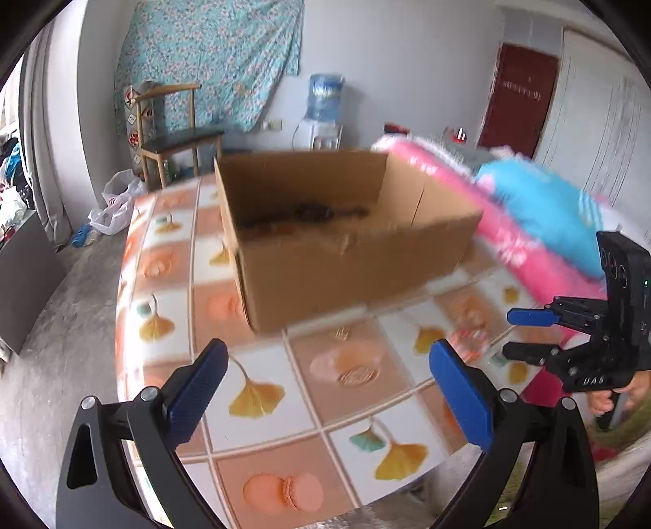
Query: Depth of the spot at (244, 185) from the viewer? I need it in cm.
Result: approx. 35.6 centimetres
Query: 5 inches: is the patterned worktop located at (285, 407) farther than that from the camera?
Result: yes
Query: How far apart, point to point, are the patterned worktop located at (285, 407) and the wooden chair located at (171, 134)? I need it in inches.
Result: approx. 59.8 inches
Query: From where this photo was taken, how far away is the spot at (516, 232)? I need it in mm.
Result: approx. 452 millimetres
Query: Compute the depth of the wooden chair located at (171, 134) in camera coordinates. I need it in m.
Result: approx. 1.063 metres
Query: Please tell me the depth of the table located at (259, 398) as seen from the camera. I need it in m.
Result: approx. 0.204 metres
